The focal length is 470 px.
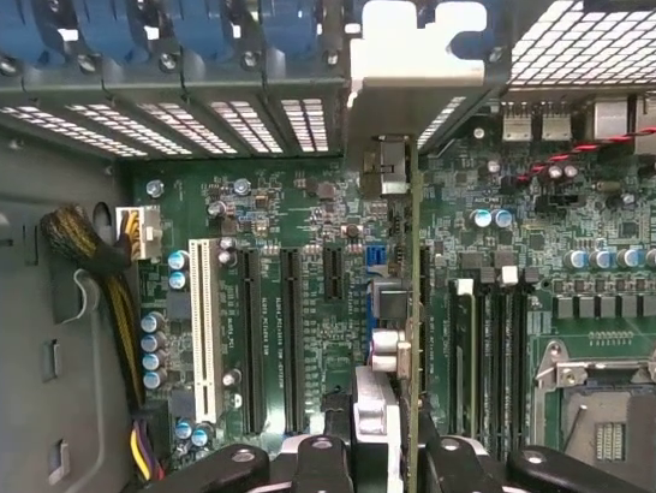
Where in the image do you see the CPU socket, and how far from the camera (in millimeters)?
(612,417), 223 millimeters

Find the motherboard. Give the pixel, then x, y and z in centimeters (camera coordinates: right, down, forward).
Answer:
(290, 248), at (-1.8, 0.1, 22.7)

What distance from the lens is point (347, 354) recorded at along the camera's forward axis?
9.05 inches

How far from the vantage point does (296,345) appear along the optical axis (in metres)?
0.229

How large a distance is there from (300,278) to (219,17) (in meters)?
0.137

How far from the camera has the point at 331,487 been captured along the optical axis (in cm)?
8.6

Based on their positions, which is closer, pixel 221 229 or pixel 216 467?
pixel 216 467

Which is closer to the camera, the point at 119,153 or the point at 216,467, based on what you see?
the point at 216,467

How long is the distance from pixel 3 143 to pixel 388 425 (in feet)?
0.482

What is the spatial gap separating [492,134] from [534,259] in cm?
6.4

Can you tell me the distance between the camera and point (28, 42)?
11.1 centimetres

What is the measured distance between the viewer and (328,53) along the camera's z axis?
11.9 cm

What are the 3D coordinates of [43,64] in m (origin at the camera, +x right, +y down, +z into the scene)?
(-0.069, -0.044, 0.118)

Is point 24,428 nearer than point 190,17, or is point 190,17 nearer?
point 190,17

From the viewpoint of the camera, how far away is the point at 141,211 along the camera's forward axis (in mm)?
210

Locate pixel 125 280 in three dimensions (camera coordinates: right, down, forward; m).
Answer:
(-0.090, 0.015, 0.214)

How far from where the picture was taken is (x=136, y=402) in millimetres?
230

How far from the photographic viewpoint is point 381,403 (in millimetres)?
124

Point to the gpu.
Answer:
[415,333]

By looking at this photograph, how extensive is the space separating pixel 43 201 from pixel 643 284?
26.4 centimetres
